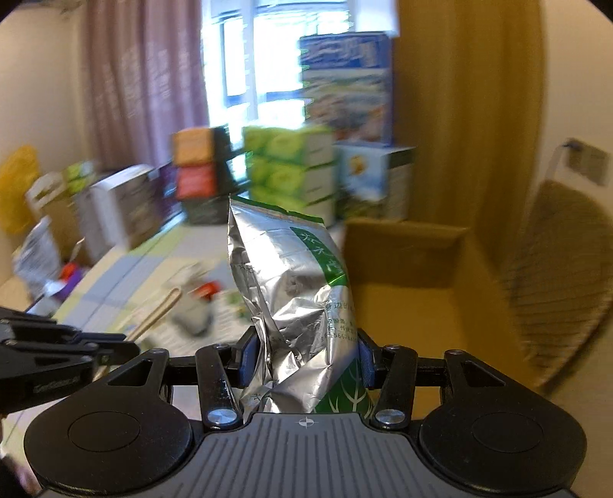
Which is closer to the camera if you compare the cardboard box at <406, 261> and the spoon at <155, 312>?
=> spoon
Tell me how far it is between the cardboard box at <406, 261> and point <154, 258>. In cm, please. Leave out the unit.
=> 55.4
From this vantage point, how far off is point <295, 22> in cm? Leave out the unit.
=> 145.9
So how far away from us is point <176, 53> in this picture in cm? Leave out the unit.
=> 117.9
